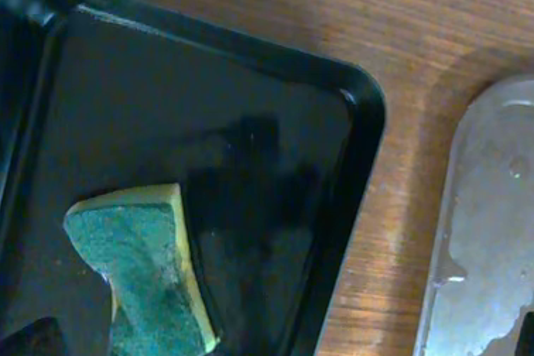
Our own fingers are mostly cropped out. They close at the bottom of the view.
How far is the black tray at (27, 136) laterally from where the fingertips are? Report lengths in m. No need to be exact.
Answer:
0.14 meters to the left
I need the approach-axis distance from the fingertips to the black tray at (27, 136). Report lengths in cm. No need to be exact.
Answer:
Approx. 16 centimeters
